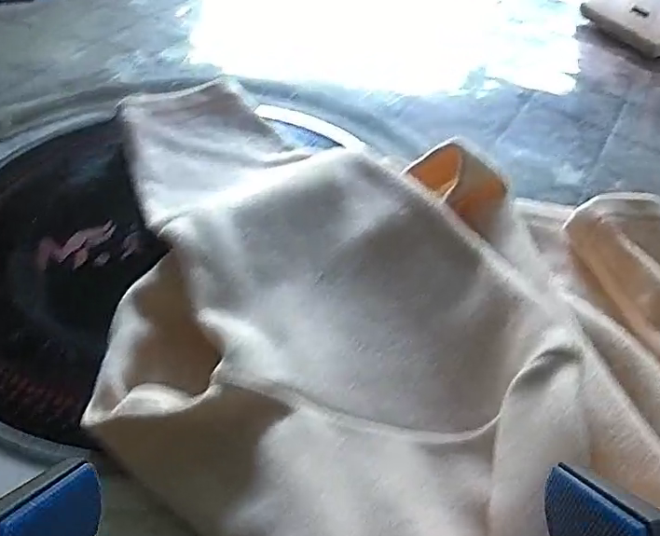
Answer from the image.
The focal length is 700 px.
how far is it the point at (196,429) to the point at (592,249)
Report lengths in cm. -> approximately 17.6 centimeters
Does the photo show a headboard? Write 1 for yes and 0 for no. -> 0
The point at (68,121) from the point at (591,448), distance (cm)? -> approximately 32.0 centimeters
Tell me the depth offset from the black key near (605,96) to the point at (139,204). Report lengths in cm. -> not in view
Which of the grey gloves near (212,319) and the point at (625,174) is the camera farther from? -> can't see any grey gloves
